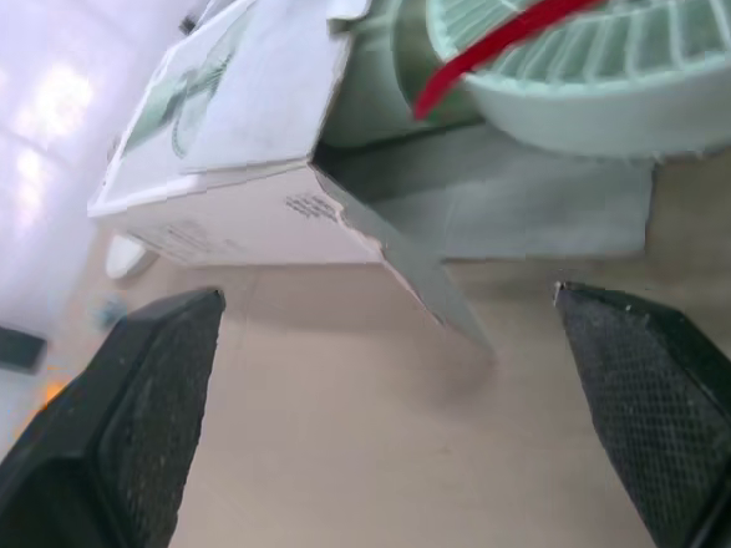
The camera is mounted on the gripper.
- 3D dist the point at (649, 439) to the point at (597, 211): 5 inches
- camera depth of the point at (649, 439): 3 inches
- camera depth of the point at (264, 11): 11 inches
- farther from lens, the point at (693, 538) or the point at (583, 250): the point at (583, 250)
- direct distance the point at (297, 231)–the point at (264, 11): 5 inches
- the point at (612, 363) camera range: 3 inches
